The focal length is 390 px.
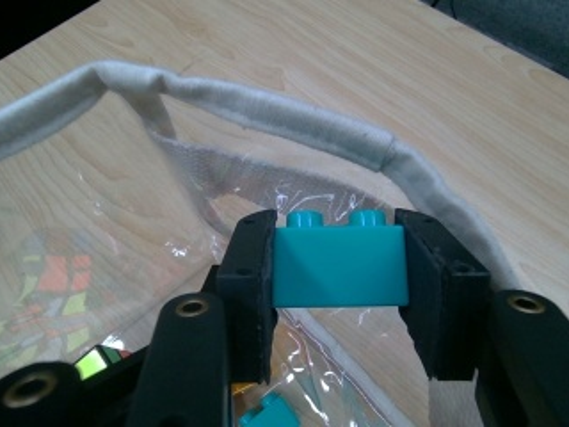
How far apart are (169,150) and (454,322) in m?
0.102

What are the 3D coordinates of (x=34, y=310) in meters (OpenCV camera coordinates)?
(-0.182, 0.071, 0.288)

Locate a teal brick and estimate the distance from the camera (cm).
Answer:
(340, 265), 9.3 cm

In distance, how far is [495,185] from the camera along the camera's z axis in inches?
11.77

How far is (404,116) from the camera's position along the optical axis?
335mm

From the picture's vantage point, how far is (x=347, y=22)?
39.2 cm

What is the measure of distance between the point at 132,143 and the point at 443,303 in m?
0.330

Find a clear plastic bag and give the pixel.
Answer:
(146, 214)

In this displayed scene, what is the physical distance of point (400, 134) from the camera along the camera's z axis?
0.328 m

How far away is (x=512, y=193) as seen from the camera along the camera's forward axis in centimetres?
29.5

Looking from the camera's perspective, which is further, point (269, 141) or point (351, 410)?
point (269, 141)

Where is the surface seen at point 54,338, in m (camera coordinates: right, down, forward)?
(-0.162, 0.089, 0.278)

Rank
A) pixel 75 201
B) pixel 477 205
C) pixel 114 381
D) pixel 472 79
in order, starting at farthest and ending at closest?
pixel 472 79
pixel 75 201
pixel 477 205
pixel 114 381

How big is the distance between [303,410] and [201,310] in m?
0.205

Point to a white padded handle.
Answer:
[281,111]

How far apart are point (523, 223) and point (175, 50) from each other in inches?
14.00

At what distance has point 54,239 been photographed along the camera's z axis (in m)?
0.312

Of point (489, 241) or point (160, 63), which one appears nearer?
point (489, 241)

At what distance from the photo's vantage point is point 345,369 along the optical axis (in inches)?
9.84

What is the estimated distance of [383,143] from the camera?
0.096m
